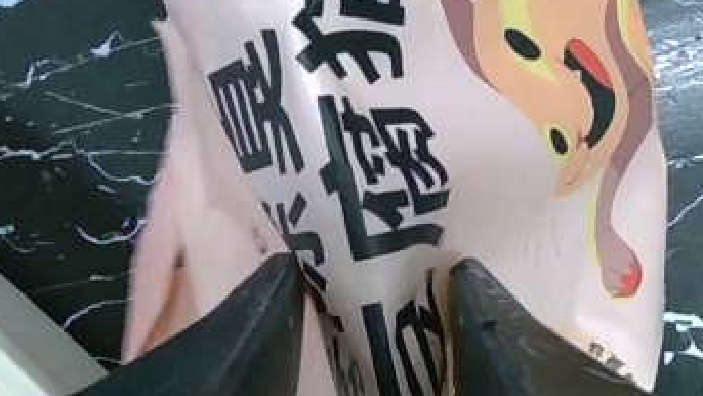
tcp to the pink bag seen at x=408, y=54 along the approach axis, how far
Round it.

around 1 inch

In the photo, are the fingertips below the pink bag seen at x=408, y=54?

yes

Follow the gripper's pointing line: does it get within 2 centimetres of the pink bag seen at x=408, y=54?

no

